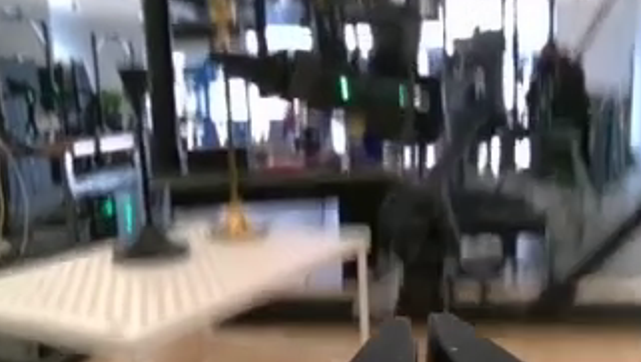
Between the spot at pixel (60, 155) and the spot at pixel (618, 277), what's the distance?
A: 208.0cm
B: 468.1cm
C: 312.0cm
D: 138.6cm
B
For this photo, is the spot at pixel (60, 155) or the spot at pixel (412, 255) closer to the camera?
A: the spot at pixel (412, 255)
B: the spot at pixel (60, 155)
A
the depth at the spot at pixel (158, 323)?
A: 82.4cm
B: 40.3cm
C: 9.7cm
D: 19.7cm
B
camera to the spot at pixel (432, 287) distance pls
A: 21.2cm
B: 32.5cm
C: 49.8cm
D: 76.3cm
D
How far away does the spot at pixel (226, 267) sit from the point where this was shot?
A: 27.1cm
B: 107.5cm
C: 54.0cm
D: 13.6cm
C
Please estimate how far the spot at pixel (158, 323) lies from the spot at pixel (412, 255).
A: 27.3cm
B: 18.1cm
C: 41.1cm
C
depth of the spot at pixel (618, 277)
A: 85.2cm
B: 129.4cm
A
